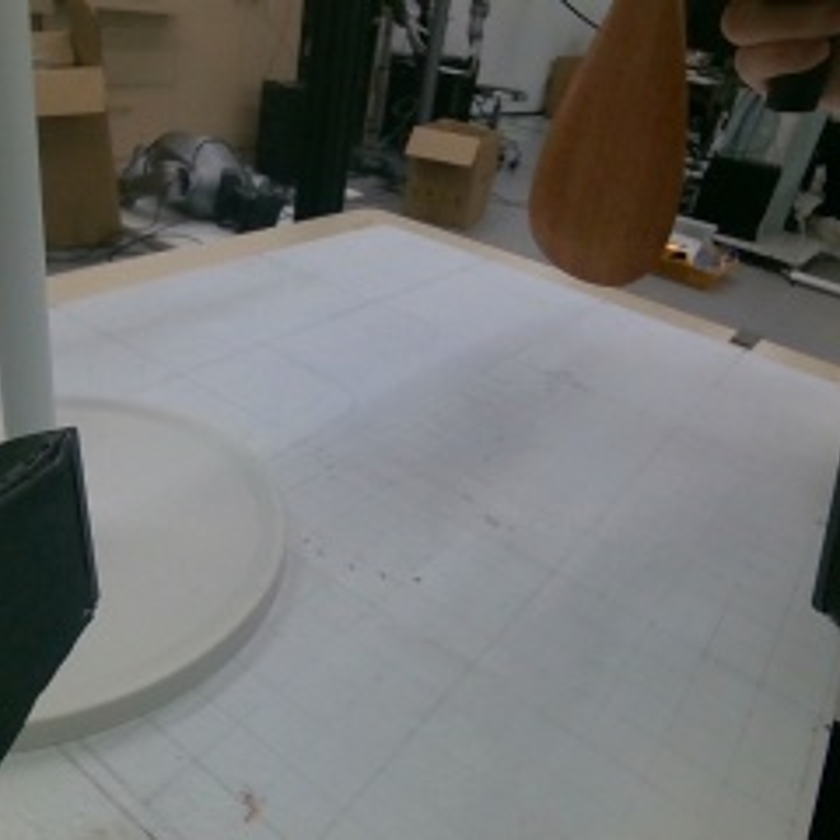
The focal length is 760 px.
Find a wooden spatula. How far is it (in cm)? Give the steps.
Position in the image: (607, 183)
Endpoints: (554, 119), (682, 154)
Apparent size = √((682 - 554)² + (154 - 119)²) = 133 px
Physical size ≈ 5.1 cm
Depth = focal length · physical size / apparent size = 760 · 5.1 / 133 = 29.1 cm
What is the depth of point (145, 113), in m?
2.916
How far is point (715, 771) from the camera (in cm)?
27.2
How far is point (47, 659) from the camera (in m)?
0.076
